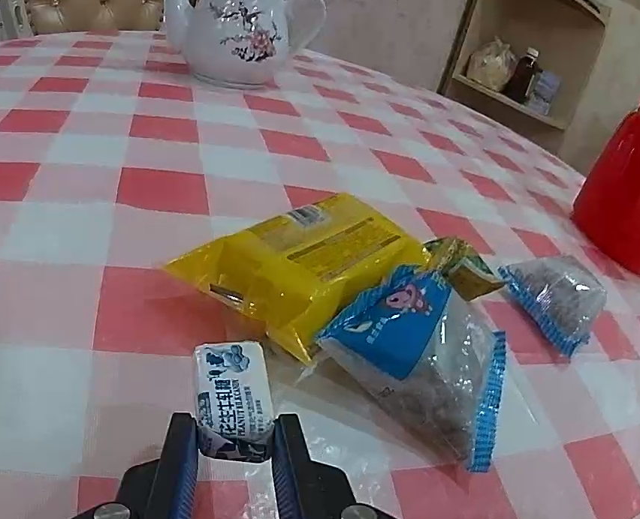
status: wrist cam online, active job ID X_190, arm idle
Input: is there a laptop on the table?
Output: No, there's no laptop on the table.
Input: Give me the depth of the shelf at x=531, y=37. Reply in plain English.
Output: The distance from the camera to the shelf at x=531, y=37 is 107.3 cm.
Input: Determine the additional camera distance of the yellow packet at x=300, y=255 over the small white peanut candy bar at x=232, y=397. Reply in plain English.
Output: From the viewpoint, the yellow packet at x=300, y=255 is farther than the small white peanut candy bar at x=232, y=397 by approximately 7.4 cm.
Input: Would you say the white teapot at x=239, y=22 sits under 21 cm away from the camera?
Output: Nope.
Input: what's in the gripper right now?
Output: a small white-and-blue wrapped snack
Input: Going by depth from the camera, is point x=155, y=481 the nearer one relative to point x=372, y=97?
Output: Yep.
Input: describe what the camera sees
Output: A gripper is at a small wrapped snack on a red-and-white checkered table, with a yellow packet, blue-and-clear packs and a floral white teapot farther back.
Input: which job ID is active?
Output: X_190
